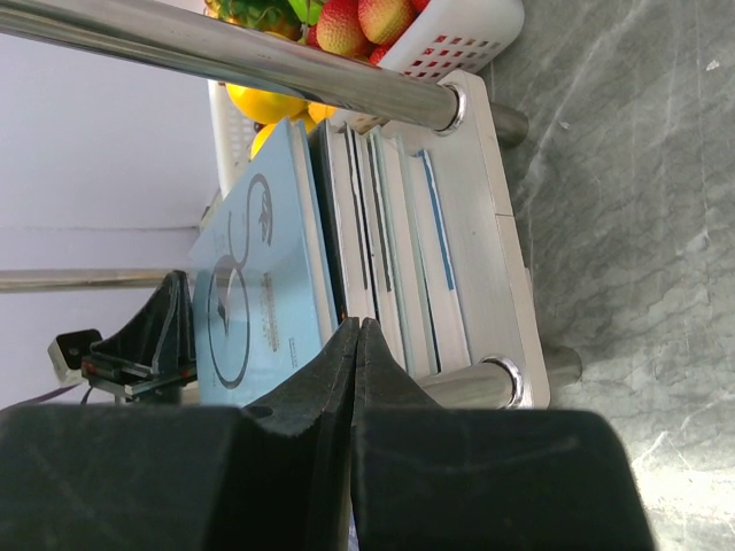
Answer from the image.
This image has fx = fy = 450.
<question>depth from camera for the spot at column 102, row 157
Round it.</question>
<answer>approximately 67 centimetres</answer>
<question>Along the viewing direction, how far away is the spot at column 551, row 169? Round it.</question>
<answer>approximately 28 centimetres</answer>
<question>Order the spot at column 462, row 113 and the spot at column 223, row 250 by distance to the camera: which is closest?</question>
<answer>the spot at column 462, row 113</answer>
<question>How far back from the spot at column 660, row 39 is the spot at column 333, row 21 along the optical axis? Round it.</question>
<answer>approximately 7 centimetres</answer>
